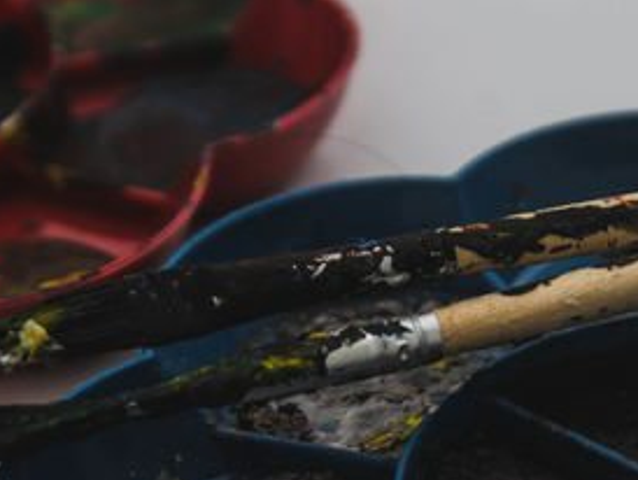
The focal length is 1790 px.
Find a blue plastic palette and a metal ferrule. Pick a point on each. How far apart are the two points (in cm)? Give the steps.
Blue plastic palette: pixel (117, 476), depth ≈ 25.0 cm
Metal ferrule: pixel (387, 350), depth ≈ 23.3 cm
Gap across the image ≈ 4.1 cm
Depth gap = 25.0 − 23.3 = 1.7 cm
Straight-line distance = √(gap across the image² + depth gap²) = √(4.1² + 1.7²) = 4.4 cm
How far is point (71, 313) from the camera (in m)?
0.235
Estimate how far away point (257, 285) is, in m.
0.239
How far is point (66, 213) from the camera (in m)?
0.326
